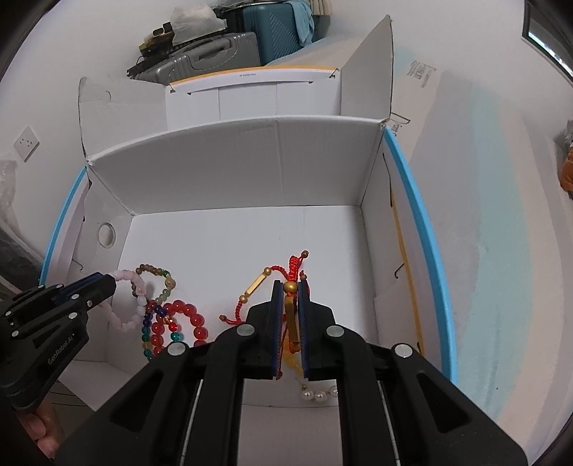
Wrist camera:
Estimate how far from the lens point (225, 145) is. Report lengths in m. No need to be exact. Roughly 0.19 metres.
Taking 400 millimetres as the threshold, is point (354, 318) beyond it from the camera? No
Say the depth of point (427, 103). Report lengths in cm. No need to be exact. About 46 centimetres.
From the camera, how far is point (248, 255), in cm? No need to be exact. 24 centimetres, roughly.
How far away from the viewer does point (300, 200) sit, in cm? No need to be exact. Depth: 26 centimetres.
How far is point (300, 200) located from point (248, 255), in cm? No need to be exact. It comes to 9 centimetres.
